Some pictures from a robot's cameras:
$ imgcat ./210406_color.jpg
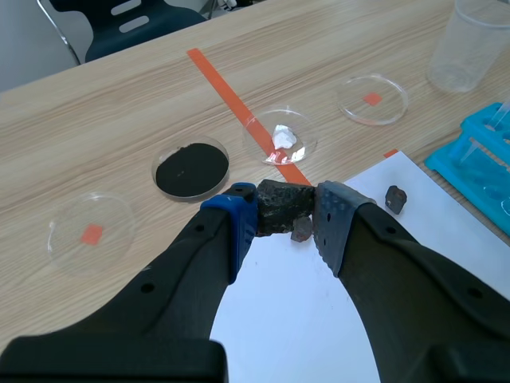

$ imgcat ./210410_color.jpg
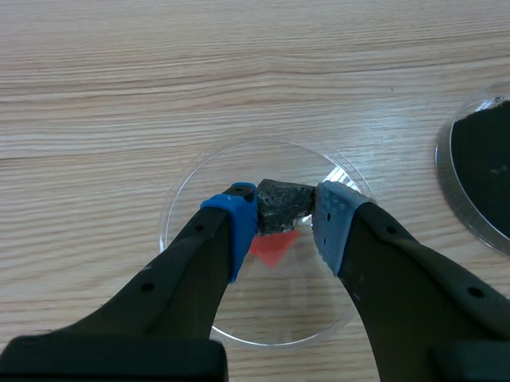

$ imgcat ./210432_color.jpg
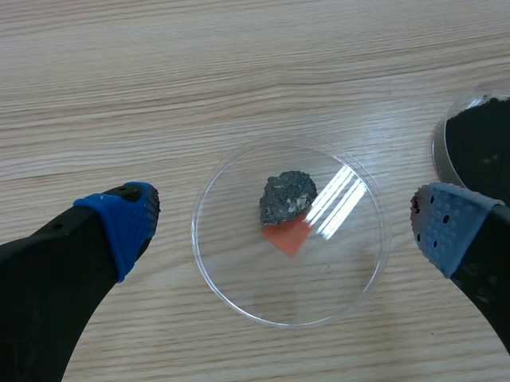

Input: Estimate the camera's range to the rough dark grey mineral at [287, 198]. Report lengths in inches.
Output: The distance between the lens and the rough dark grey mineral at [287, 198] is 6.0 inches.
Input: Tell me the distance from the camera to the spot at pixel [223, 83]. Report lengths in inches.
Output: The range from the camera to the spot at pixel [223, 83] is 7.6 inches.
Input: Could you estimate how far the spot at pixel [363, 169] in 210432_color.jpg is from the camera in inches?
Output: Seen from the camera, the spot at pixel [363, 169] in 210432_color.jpg lies at a depth of 6.7 inches.
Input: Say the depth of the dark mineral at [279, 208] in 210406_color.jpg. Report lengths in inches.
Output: The dark mineral at [279, 208] in 210406_color.jpg appears at a camera distance of 5.7 inches.
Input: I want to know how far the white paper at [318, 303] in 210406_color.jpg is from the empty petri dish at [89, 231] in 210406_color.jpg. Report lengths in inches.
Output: The white paper at [318, 303] in 210406_color.jpg and the empty petri dish at [89, 231] in 210406_color.jpg are 9.7 inches apart.
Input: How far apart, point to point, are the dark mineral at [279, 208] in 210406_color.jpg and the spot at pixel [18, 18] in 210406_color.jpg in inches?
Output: The dark mineral at [279, 208] in 210406_color.jpg and the spot at pixel [18, 18] in 210406_color.jpg are 41.0 inches apart.
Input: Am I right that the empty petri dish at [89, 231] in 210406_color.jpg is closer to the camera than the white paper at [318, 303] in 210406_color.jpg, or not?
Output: no
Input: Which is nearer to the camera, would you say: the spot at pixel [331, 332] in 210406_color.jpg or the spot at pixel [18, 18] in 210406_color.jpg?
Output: Of the spot at pixel [331, 332] in 210406_color.jpg and the spot at pixel [18, 18] in 210406_color.jpg, the lower depth value goes to the spot at pixel [331, 332] in 210406_color.jpg.
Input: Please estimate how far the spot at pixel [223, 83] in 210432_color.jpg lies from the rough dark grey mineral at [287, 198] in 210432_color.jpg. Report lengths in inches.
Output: In the real scene, the spot at pixel [223, 83] in 210432_color.jpg and the rough dark grey mineral at [287, 198] in 210432_color.jpg are separated by 3.5 inches, point to point.
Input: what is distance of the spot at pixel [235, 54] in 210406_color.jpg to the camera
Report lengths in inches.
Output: The spot at pixel [235, 54] in 210406_color.jpg sits 19.1 inches from the camera.
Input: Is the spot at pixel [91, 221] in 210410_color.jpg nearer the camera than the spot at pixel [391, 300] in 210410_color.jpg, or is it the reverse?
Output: Checking the spot at pixel [91, 221] in 210410_color.jpg against the spot at pixel [391, 300] in 210410_color.jpg, the one with less depth is the spot at pixel [391, 300] in 210410_color.jpg.
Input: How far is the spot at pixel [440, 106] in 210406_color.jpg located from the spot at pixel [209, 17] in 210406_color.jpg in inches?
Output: A string stretched from the spot at pixel [440, 106] in 210406_color.jpg to the spot at pixel [209, 17] in 210406_color.jpg would measure 39.8 inches.
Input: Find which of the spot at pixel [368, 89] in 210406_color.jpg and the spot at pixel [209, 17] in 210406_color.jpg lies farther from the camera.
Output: Of the spot at pixel [368, 89] in 210406_color.jpg and the spot at pixel [209, 17] in 210406_color.jpg, the one farther from the camera is the spot at pixel [209, 17] in 210406_color.jpg.
